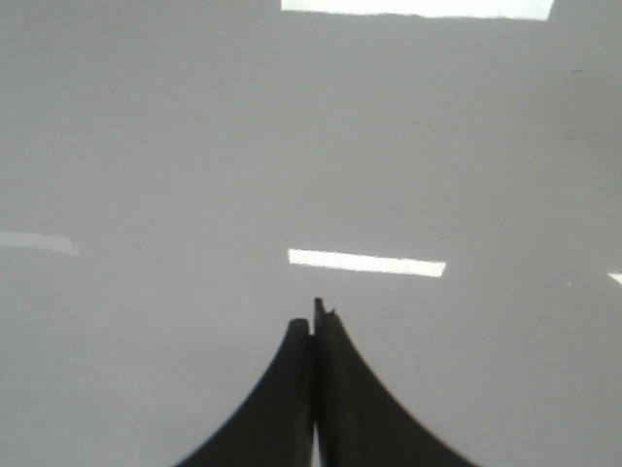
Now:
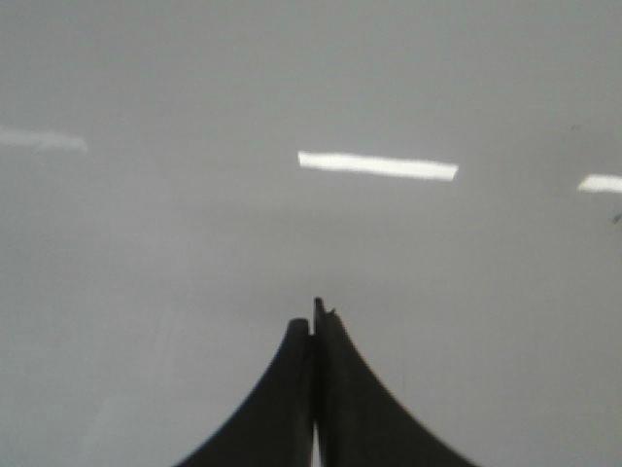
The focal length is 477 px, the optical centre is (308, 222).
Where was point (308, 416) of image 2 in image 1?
on the gripper
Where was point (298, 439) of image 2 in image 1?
on the gripper
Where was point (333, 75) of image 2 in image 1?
[330, 25]
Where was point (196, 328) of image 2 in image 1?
[177, 293]
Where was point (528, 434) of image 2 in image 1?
[570, 413]
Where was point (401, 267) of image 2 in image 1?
[408, 216]
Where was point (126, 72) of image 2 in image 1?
[119, 27]
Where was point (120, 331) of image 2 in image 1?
[87, 298]
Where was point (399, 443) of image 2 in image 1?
on the gripper
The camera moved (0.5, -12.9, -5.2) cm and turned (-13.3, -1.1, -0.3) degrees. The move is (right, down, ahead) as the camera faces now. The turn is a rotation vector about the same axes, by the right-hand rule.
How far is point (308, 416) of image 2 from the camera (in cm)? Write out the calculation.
In image 1: it moves with the camera, so can't triangulate
Depth ≈ 7.3 cm
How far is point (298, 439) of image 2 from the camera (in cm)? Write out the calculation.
In image 1: it moves with the camera, so can't triangulate
Depth ≈ 6.7 cm
